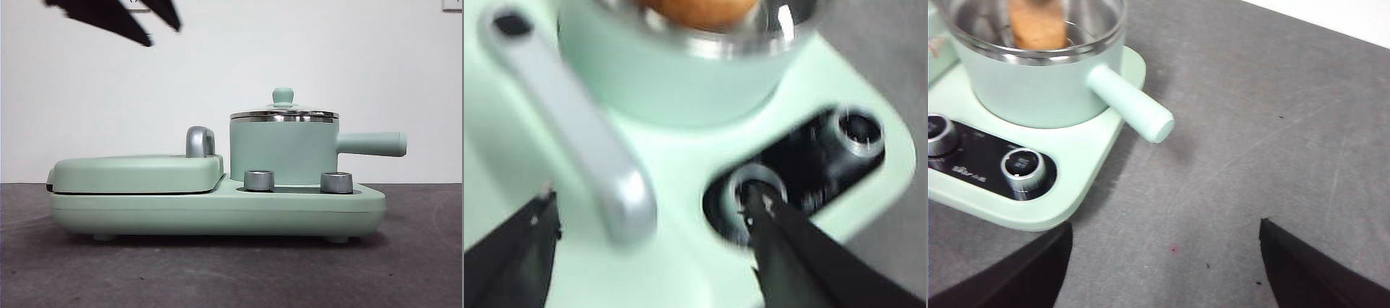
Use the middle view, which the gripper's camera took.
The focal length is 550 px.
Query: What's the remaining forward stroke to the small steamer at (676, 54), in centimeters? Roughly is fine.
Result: Around 15 centimeters to go.
